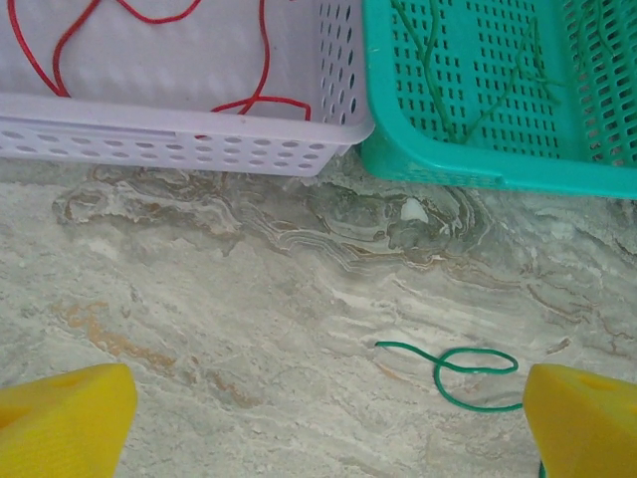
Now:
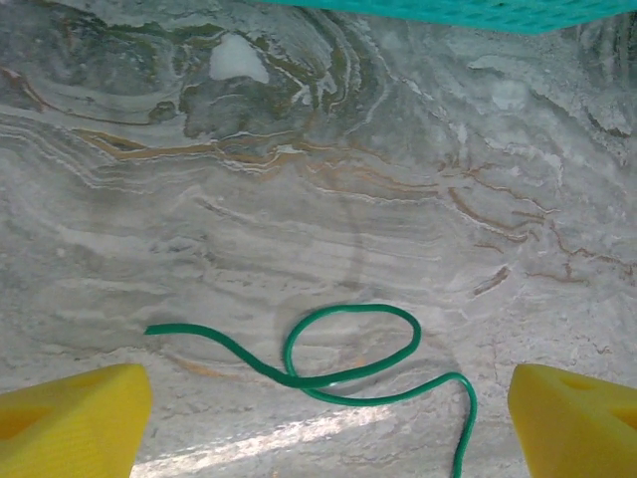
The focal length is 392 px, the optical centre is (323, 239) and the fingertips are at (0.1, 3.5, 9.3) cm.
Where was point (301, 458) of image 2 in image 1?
[442, 441]
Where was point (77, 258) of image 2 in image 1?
[339, 305]
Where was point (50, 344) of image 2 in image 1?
[324, 348]
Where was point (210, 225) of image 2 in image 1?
[399, 295]
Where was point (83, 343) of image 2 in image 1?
[338, 349]
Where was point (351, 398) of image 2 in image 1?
[472, 408]
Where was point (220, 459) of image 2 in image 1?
[398, 431]
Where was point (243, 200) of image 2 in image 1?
[415, 283]
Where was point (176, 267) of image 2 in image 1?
[382, 315]
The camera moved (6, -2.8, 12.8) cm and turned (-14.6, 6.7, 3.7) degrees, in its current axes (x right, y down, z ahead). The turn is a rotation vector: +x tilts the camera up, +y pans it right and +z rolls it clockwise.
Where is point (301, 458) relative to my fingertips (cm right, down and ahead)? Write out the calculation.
Match in image 1: (442, 441)
Lens distortion: small
Without the rotation = (442, 441) rotated by (14.6, -6.7, -3.7) degrees = (394, 318)
Disparity in y = 318 - 458 = -140 px
Pixels from centre = 318 - 239 = 79 px
Depth = (focal length * move down - pixels from centre * move ahead) / disparity = (392 * (-2.8) - 79 * 12.8) / (-140) = (-1097.6 - 1011.2) / (-140) = -2108.8 / (-140) = 15.1 cm
Right of the camera = (x - centre x) * depth / focal length = (301 - 323) * 15.1 / 392 = -0.8 cm
Down from the camera = (y - centre y) * depth / focal length = (458 - 239) * 15.1 / 392 = 8.4 cm
From the fingertips = (right, down, depth) - fingertips = (-0.8, 8.4, 15.1) - (0.1, 3.5, 9.3) = (-0.9, 4.9, 5.8) cm
Is that point where the fingertips would close? no
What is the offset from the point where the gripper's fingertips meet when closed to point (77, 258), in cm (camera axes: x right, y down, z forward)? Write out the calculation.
Match in image 1: (339, 305)
Lens distortion: small
Without the rotation = (339, 305) rotated by (14.6, -6.7, -3.7) degrees = (294, 205)
Disparity in x = 294 - 77 = 217 px
Pixels from centre = 294 - 323 = -29 px
Depth = (focal length * move right - pixels from centre * move ahead) / disparity = (392 * 6 - (-29) * 12.8) / 217 = (2352 - (-371.2)) / 217 = 2723.2 / 217 = 12.5 cm
Right of the camera ≈ -8.0 cm
Down from the camera ≈ 0.6 cm
From the fingertips = (right, down, depth) - fingertips = (-8.0, 0.6, 12.5) - (0.1, 3.5, 9.3) = (-8.1, -2.9, 3.2) cm
Is that point where the fingertips would close? no
